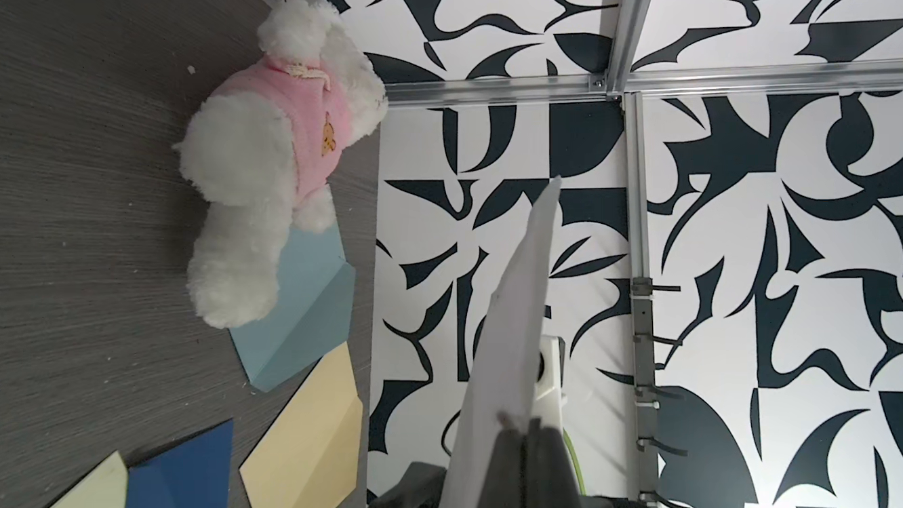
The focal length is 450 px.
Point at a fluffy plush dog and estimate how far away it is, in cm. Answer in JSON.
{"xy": [272, 161], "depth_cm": 29.9}
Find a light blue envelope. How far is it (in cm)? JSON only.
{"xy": [308, 315], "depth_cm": 55.7}
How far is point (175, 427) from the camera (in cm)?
37.1
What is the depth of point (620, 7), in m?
0.540
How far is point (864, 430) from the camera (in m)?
0.707
